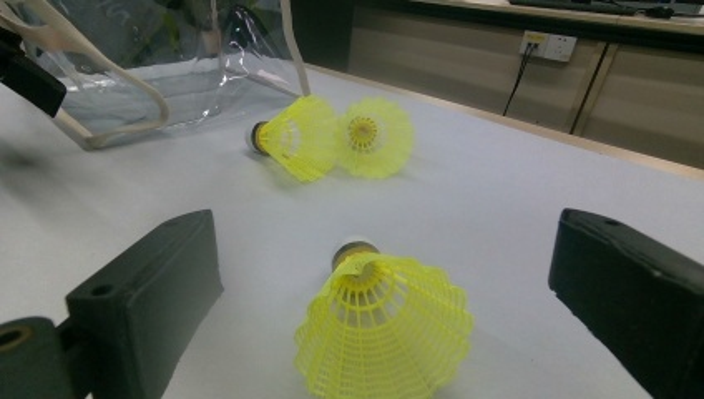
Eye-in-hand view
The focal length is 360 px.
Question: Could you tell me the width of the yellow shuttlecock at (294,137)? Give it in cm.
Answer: 6.0 cm

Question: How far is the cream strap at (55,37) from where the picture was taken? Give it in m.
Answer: 0.239 m

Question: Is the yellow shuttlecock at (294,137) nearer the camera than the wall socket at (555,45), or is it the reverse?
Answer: the yellow shuttlecock

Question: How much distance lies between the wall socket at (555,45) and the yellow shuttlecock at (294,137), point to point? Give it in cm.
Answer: 126.9 cm

